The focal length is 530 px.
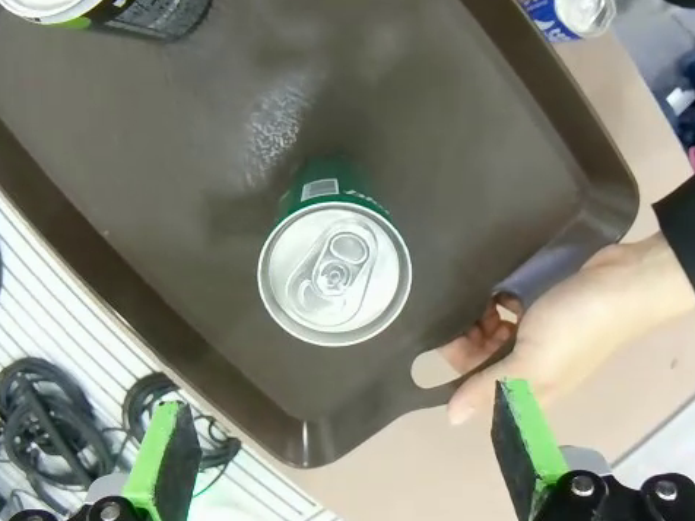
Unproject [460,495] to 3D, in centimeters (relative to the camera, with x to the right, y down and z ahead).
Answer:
(14.2, 29.9, 62.1)

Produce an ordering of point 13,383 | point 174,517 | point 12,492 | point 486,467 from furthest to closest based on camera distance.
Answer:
point 12,492 → point 13,383 → point 486,467 → point 174,517

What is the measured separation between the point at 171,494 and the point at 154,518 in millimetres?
11

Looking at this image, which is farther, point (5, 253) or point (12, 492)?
point (12, 492)

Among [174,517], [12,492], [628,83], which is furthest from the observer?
[12,492]

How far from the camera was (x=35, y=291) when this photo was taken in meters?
0.675

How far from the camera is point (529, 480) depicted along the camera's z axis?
0.336 feet

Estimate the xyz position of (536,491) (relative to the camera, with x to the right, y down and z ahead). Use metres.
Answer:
(0.039, 0.048, 0.098)

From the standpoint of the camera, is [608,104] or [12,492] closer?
[608,104]

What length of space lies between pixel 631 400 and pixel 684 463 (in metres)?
1.255

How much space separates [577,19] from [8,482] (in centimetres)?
105.7

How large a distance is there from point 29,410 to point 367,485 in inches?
20.53

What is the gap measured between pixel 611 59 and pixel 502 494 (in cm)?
53.7

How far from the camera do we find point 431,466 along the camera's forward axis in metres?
0.604

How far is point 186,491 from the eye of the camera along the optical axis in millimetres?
118

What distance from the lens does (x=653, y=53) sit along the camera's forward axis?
4.149 ft

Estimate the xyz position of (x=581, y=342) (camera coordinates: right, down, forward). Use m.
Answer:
(0.131, 0.046, 0.275)

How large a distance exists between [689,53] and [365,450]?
1.463m

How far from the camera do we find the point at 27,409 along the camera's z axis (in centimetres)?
69.2

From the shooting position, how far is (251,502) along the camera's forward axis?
784 millimetres

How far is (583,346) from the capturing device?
277mm

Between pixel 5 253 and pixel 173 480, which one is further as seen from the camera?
pixel 5 253

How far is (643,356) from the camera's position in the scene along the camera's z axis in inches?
22.43
